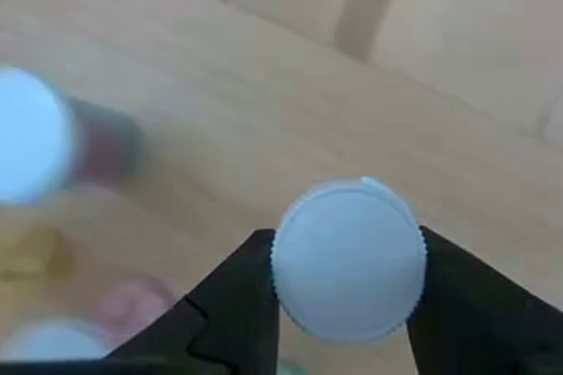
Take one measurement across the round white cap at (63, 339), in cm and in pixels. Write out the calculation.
True size ≈ 1.9 cm
Endpoints: (9, 339), (101, 339)
Size in the image = 101 − 9 = 92 px
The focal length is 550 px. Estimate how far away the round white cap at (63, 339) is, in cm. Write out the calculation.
Depth = focal length × true size ÷ size in the image = 550 × 1.9 ÷ 92 = 11.4 cm
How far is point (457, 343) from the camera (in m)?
0.074
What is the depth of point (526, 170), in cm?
16.8
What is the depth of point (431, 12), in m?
0.213
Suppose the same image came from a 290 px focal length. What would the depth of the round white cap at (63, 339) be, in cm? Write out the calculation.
Depth = focal length × true size ÷ size in the image = 290 × 1.9 ÷ 92 = 6.0 cm
